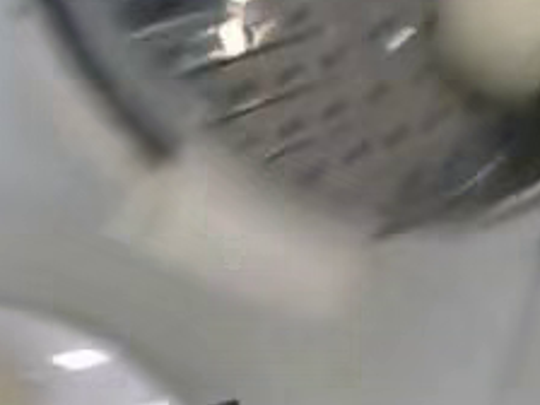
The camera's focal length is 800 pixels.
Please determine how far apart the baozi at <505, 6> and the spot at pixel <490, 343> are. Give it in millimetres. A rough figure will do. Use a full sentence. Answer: The baozi at <505, 6> and the spot at pixel <490, 343> are 277 millimeters apart.
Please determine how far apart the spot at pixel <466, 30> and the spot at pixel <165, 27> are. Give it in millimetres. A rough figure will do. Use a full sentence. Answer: The spot at pixel <466, 30> and the spot at pixel <165, 27> are 155 millimeters apart.
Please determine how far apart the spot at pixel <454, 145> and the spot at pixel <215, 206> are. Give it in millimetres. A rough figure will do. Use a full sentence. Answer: The spot at pixel <454, 145> and the spot at pixel <215, 206> are 153 millimeters apart.
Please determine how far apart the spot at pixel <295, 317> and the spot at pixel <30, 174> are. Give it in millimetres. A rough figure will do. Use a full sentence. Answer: The spot at pixel <295, 317> and the spot at pixel <30, 174> are 183 millimeters apart.
